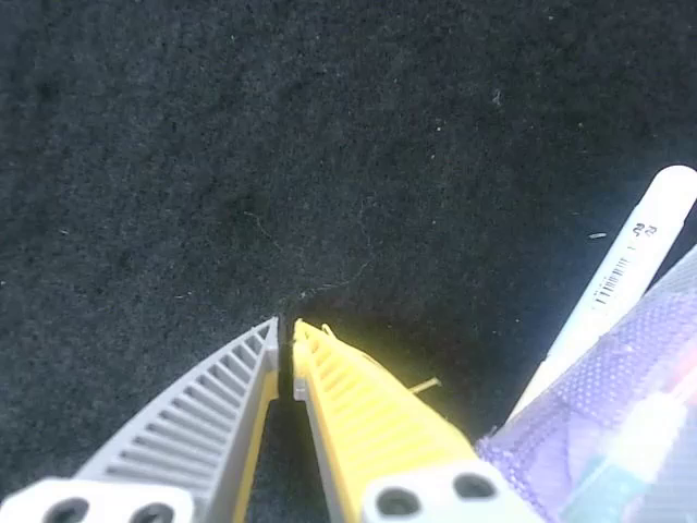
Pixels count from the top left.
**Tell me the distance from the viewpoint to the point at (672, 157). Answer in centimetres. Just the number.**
16.1

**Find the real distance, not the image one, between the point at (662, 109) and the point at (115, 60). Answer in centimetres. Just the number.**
18.8

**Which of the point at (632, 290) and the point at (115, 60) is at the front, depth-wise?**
point at (632, 290)

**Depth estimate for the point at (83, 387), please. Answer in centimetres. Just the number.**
16.3

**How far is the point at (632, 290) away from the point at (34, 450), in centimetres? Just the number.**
19.5

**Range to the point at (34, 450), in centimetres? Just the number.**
15.8

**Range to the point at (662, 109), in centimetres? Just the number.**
16.3

